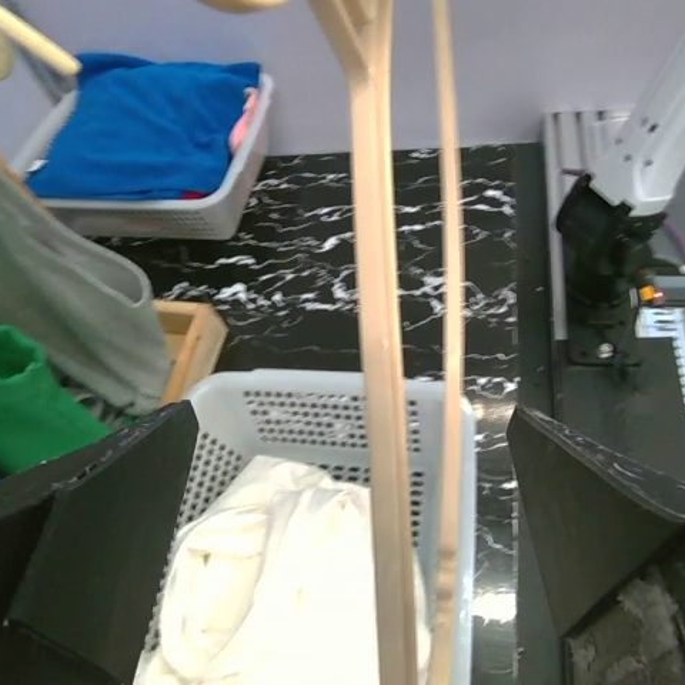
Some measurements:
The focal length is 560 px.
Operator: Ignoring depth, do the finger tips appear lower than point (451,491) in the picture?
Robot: no
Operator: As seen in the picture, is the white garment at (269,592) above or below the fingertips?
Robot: below
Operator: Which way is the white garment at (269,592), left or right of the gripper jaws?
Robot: left
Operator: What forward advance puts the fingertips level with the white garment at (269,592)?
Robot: around 3.9 cm
